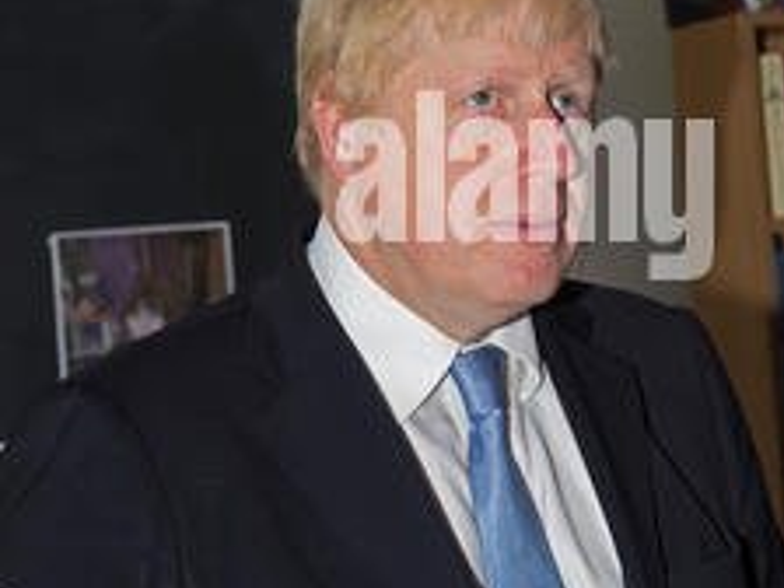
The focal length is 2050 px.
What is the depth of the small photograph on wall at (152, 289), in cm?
297.3
